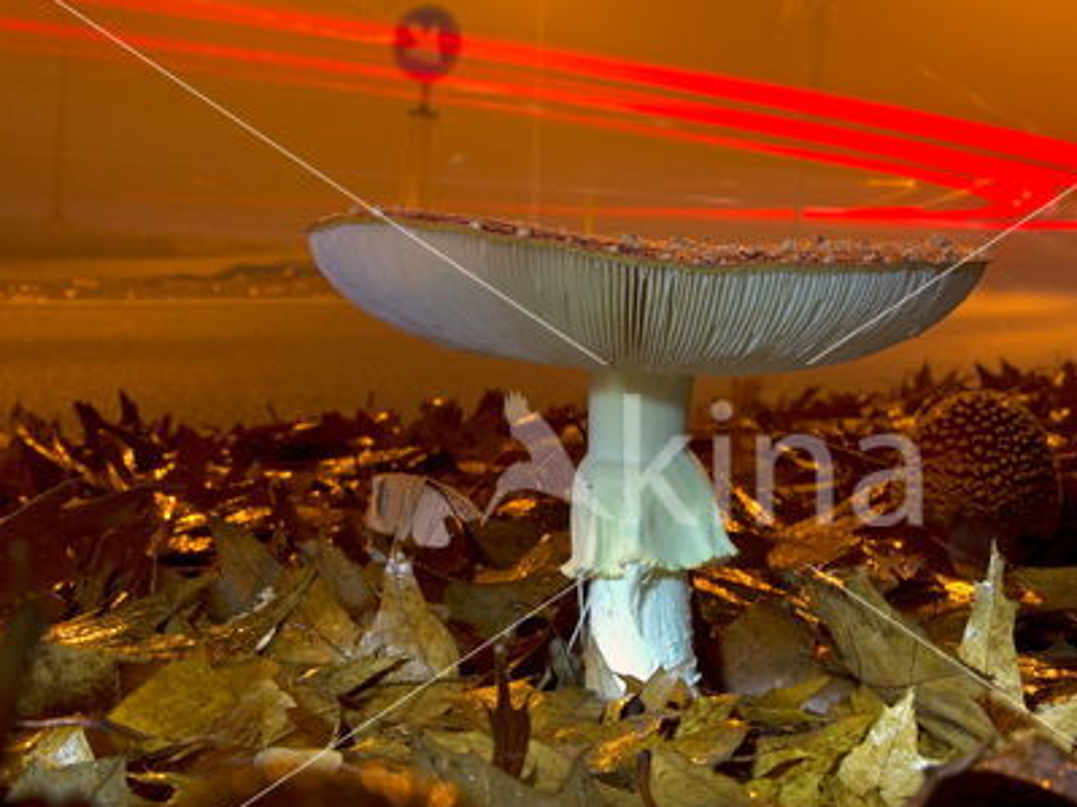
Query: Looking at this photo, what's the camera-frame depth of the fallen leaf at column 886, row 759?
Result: Approximately 0.388m
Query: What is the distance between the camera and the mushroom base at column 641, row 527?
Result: Approximately 0.481m
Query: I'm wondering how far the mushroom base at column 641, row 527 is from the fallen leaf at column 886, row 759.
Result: Approximately 0.116m
